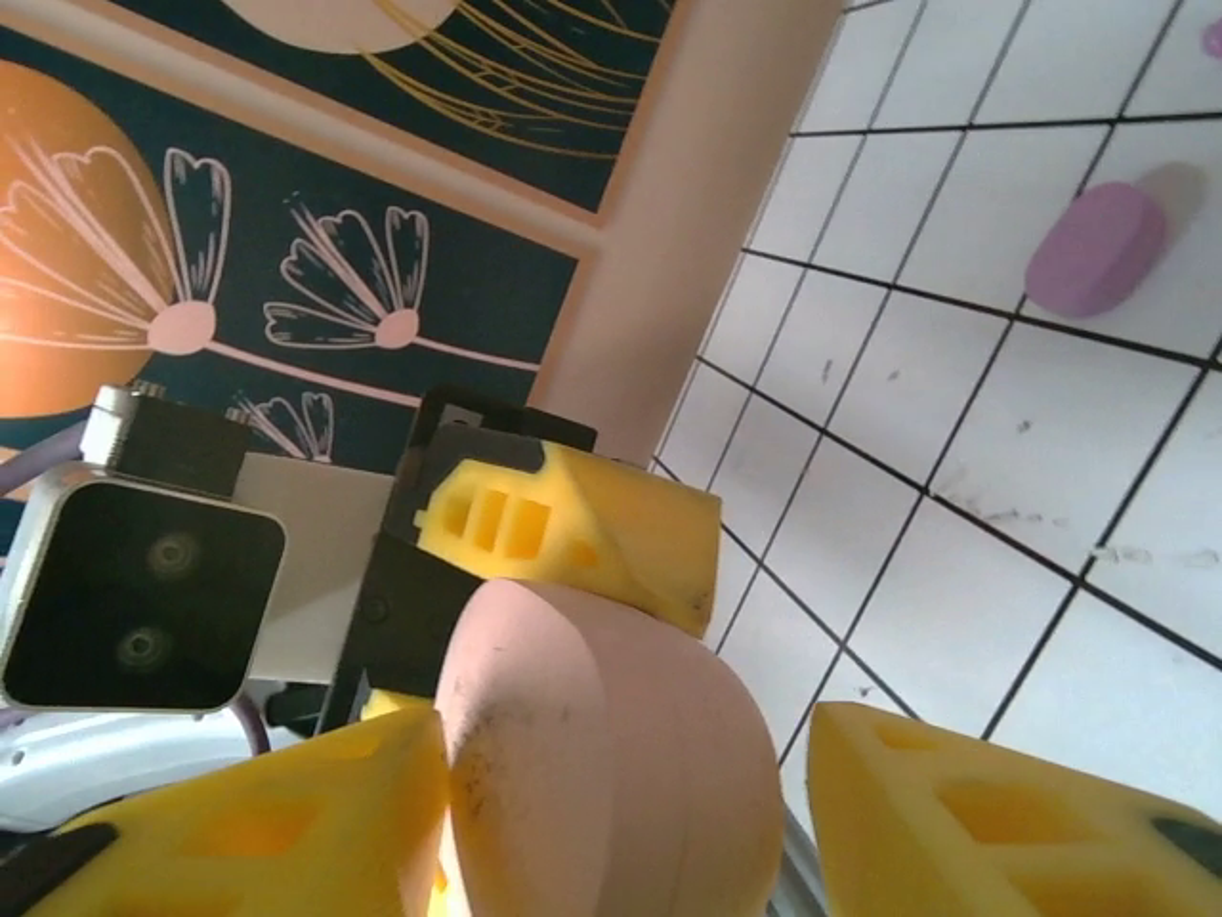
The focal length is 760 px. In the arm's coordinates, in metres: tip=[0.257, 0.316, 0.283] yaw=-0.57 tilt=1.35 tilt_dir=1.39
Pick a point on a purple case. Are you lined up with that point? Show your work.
Purple case: pixel (1095, 249)
Where the gripper would land if it went straight down: (627, 744)
Gap right in the image ≈ 0.011 m
Gap up in the image ≈ 0.244 m
Image right, in the arm's axes = (cos(yaw), sin(yaw)) = (cos(-0.57), sin(-0.57)) = (0.842, -0.540)
Image up, in the arm's axes = (-sin(yaw), cos(yaw)) = (0.540, 0.842)
Move = gap right × image right + gap up × image up = 0.011 × (0.842, -0.540) + 0.244 × (0.540, 0.842) = (0.141, 0.200) m
New position = tip + move = (0.257, 0.316) + (0.141, 0.200) = (0.398, 0.516) m
Length of the move = √(0.141² + 0.200²) = 0.245 m
Lined up (within 0.02 m)? 0.245 ≥ 0.02, so no
